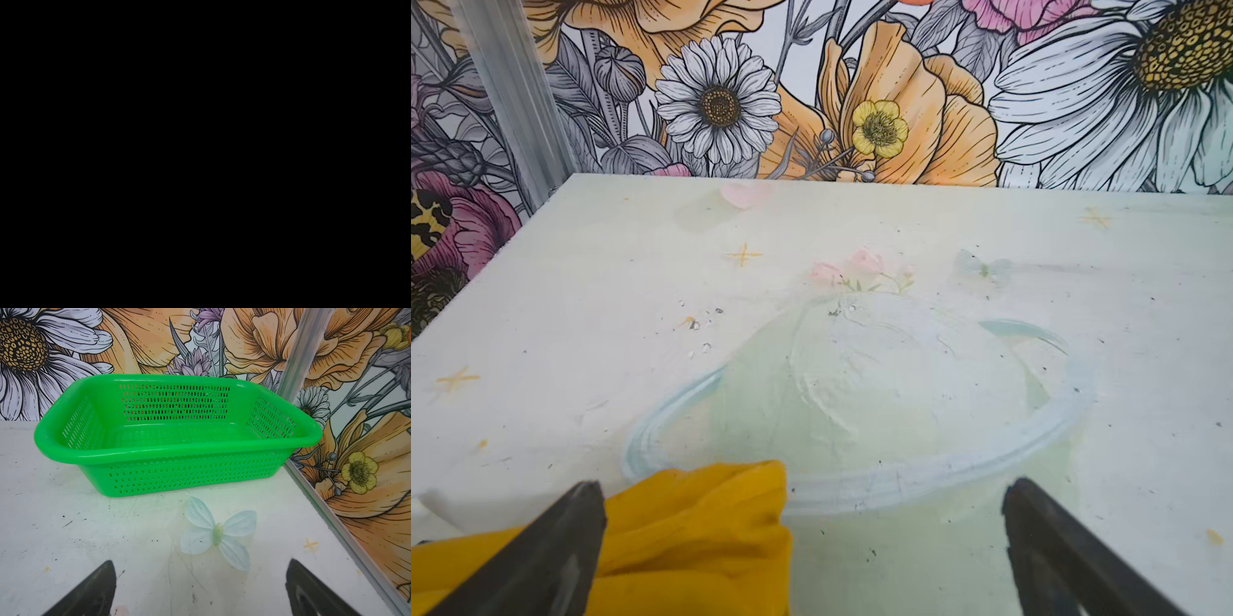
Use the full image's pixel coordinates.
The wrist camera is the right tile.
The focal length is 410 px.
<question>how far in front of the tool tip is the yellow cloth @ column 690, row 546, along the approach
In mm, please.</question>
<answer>about 15 mm</answer>
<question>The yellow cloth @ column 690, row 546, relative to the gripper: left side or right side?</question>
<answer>left</answer>
